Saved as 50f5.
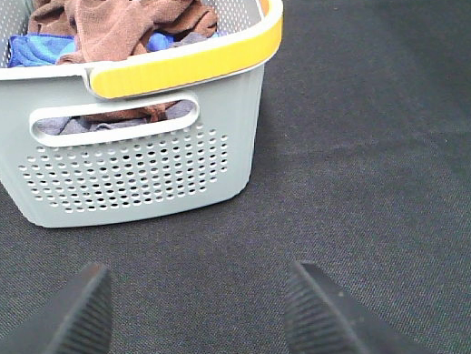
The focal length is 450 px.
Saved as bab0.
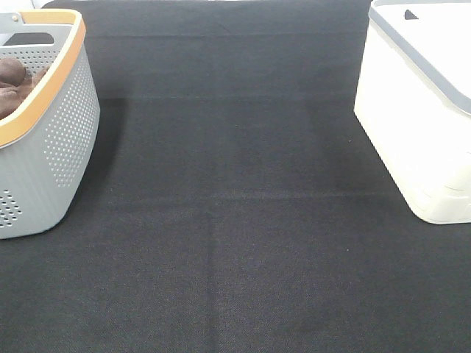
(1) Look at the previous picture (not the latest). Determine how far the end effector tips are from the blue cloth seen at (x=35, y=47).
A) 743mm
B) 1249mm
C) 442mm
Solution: C)
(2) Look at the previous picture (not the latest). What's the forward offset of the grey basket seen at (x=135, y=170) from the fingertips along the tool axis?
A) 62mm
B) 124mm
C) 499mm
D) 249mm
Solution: D)
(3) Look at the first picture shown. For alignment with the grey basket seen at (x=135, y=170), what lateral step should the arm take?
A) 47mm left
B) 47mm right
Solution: A)
